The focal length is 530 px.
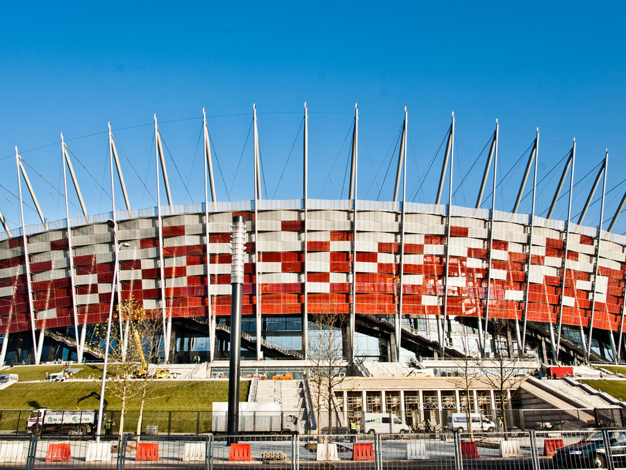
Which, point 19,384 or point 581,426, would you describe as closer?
point 581,426

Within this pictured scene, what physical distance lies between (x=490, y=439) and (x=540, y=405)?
22550 millimetres

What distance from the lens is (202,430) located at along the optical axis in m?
41.3

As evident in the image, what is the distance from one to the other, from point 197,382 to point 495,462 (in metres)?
41.7

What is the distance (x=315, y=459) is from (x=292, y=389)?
30491mm

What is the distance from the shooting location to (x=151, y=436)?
25.9 metres

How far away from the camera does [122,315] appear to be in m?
77.1

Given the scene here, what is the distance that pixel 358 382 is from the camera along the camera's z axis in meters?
55.6

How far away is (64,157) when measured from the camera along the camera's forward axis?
79.3 metres

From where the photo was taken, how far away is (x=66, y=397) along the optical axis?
53.6 metres

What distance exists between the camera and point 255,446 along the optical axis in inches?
1214

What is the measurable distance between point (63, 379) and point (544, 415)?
52033mm

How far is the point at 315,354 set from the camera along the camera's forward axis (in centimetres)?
7775

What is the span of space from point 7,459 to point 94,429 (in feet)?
43.3

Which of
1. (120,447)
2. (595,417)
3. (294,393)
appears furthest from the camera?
(294,393)

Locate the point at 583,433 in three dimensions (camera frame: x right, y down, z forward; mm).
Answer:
(11126, 8176, 21833)

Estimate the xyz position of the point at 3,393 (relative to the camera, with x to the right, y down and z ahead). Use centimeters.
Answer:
(-3324, 1697, 5663)

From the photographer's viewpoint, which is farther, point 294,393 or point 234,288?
point 294,393

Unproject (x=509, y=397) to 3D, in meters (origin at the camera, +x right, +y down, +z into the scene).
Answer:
(20.47, 16.91, 55.19)

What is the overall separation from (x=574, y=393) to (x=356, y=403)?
22.5 meters

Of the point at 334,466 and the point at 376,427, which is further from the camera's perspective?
the point at 376,427

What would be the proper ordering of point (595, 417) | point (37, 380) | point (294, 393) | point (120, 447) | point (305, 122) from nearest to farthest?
point (120, 447), point (595, 417), point (294, 393), point (37, 380), point (305, 122)

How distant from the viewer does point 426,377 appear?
2281 inches
